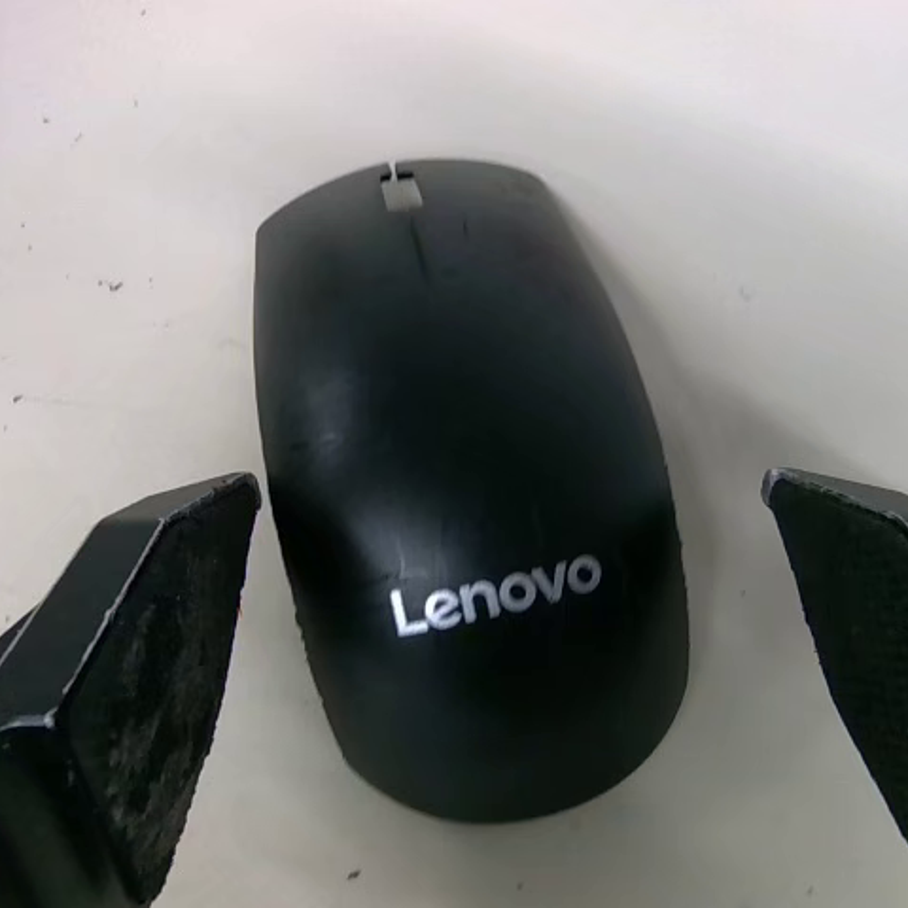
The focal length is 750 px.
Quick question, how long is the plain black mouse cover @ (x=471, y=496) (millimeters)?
I make the plain black mouse cover @ (x=471, y=496) about 106 millimeters.
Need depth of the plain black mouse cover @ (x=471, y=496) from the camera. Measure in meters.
Roughly 0.095 meters.
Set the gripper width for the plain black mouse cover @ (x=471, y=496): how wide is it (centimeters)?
My estimate is 5.5 centimeters.
